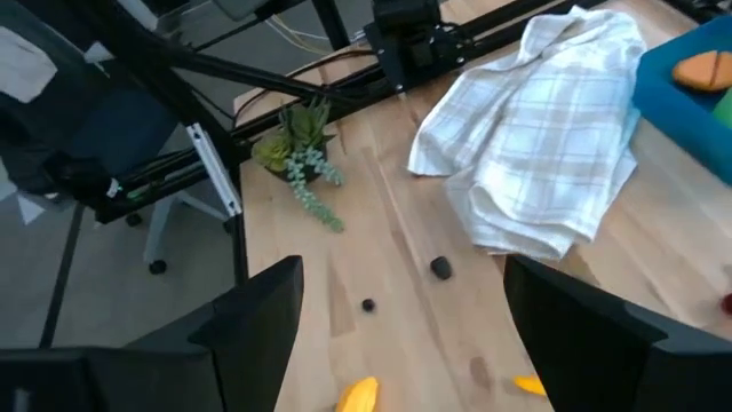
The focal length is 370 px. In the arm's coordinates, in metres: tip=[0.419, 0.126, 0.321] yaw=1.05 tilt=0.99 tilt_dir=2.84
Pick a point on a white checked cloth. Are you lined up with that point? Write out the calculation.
White checked cloth: pixel (527, 129)
Spot straight below the gripper: (490, 400)
Offset right in the image ≈ 0.103 m
Offset up in the image ≈ 0.313 m
Image right, in the arm's axes = (cos(yaw), sin(yaw)) = (cos(1.05), sin(1.05)) = (0.498, 0.867)
Image up, in the arm's axes = (-sin(yaw), cos(yaw)) = (-0.867, 0.498)
Move = offset right · image right + offset up · image up = 0.103 · (0.498, 0.867) + 0.313 · (-0.867, 0.498) = (-0.220, 0.245) m
New position = tip + move = (0.419, 0.126) + (-0.220, 0.245) = (0.199, 0.371) m
Length of the move = √((-0.220)² + 0.245²) = 0.329 m
Lined up (within 0.02 m)? 0.329 ≥ 0.02, so no
